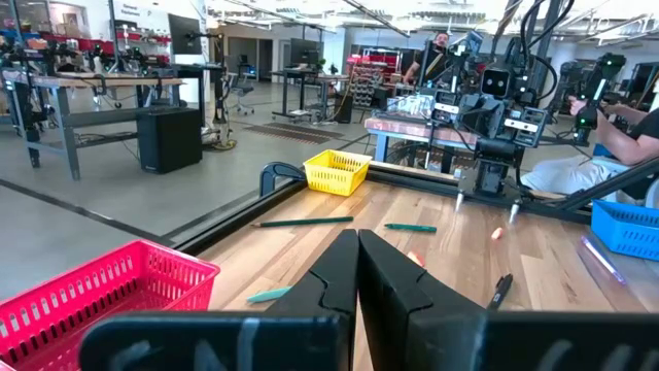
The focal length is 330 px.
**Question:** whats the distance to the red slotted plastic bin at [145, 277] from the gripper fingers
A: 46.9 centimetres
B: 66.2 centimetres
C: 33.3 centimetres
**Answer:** C

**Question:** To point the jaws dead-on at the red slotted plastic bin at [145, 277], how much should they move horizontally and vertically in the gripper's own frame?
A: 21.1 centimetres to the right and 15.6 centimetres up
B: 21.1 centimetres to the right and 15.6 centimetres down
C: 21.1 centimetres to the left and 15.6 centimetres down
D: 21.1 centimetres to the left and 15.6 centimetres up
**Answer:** C

